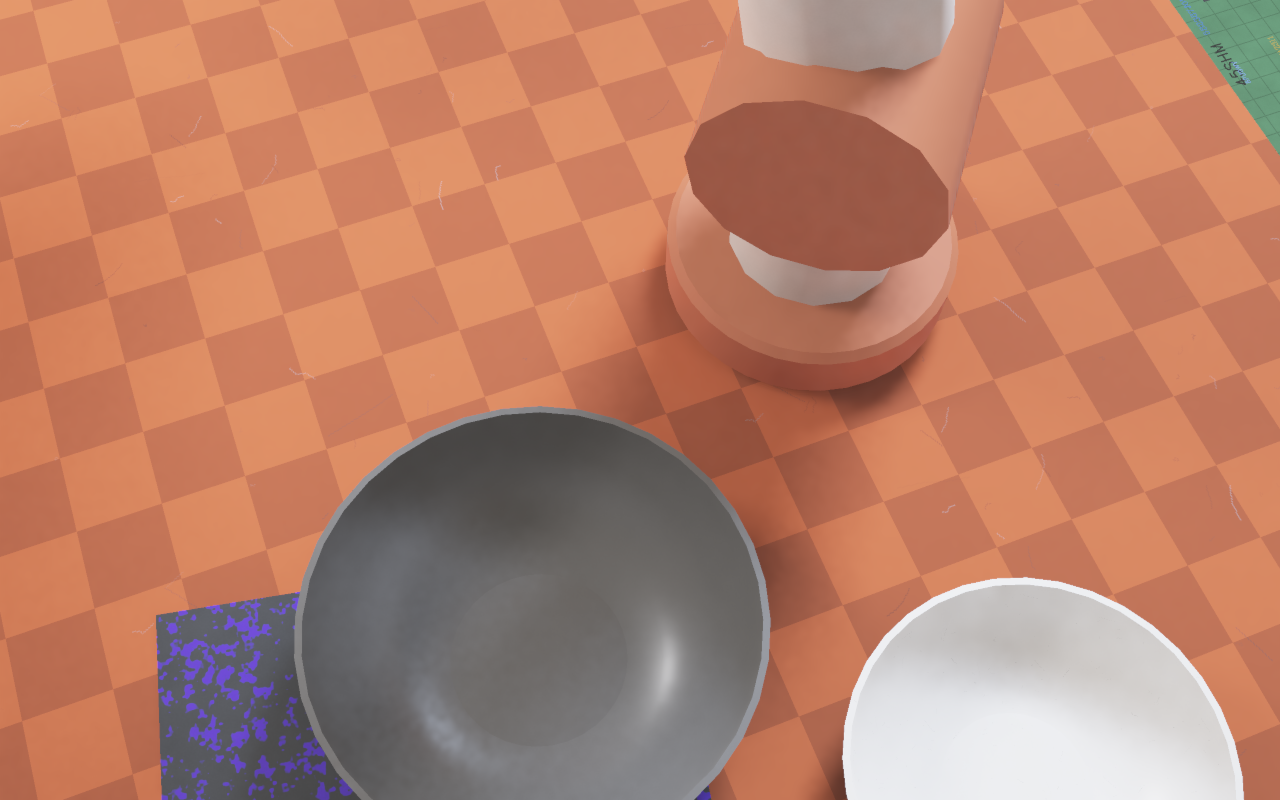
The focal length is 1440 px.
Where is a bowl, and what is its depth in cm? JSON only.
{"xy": [532, 617], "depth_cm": 64.7}
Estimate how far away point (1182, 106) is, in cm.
79.0
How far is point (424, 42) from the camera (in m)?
0.799
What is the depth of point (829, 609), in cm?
65.7
